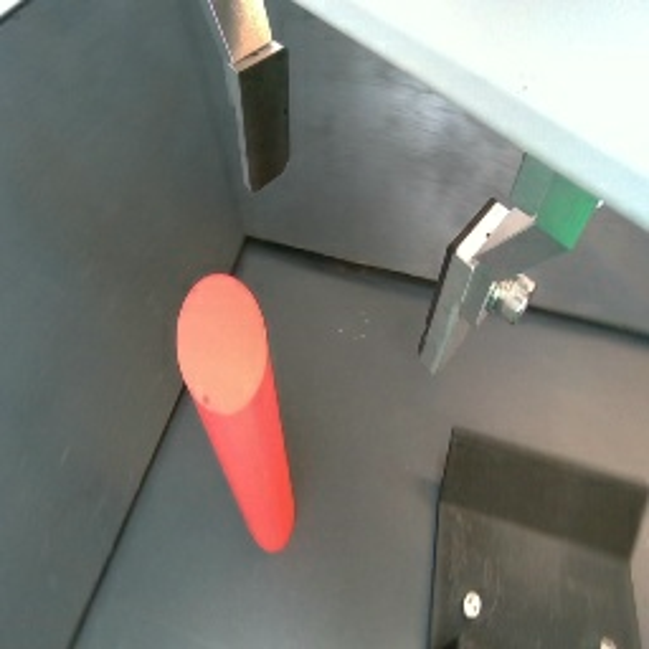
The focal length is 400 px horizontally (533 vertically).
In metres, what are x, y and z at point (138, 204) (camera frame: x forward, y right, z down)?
(0.317, -0.144, -0.074)

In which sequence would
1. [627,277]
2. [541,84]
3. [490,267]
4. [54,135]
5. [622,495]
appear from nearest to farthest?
[541,84] < [490,267] < [622,495] < [54,135] < [627,277]

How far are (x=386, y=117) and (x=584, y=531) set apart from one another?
0.282m

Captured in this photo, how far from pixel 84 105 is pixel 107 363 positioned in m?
0.151

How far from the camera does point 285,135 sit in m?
0.154

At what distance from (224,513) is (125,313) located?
0.133 metres

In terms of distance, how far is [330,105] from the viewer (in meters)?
0.365

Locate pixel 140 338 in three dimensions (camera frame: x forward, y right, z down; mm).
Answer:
(301, -134, 6)

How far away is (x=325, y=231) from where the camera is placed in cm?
37.8

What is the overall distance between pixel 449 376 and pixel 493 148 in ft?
0.497

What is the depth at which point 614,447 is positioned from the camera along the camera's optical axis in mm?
293

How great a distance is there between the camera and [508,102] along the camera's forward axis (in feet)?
0.221

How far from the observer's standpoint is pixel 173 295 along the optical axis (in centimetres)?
32.6

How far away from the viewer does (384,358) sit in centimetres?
33.5

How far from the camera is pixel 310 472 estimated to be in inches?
11.49

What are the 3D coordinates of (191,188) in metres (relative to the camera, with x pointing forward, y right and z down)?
(0.356, -0.113, -0.094)

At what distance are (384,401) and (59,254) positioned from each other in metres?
0.249

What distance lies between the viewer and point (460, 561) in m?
0.254

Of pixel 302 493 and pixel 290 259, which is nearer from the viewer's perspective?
pixel 302 493

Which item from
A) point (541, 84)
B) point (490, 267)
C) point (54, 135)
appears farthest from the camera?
point (54, 135)

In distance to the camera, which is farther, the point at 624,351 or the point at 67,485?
the point at 624,351

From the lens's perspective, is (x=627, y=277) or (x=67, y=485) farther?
(x=627, y=277)

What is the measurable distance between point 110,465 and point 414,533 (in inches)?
8.33
